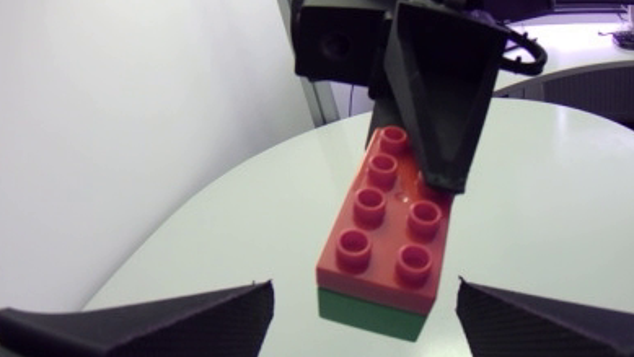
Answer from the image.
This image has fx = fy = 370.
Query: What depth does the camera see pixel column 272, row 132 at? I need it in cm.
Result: That's 116cm.
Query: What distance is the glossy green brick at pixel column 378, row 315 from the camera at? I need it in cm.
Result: 10cm.
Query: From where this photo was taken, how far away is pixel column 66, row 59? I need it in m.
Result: Looks like 0.56m.
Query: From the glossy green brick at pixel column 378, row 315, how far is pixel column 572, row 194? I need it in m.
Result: Looks like 0.46m.
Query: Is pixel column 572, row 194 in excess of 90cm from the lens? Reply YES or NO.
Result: NO.
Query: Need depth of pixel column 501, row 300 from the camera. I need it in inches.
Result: Roughly 3in.
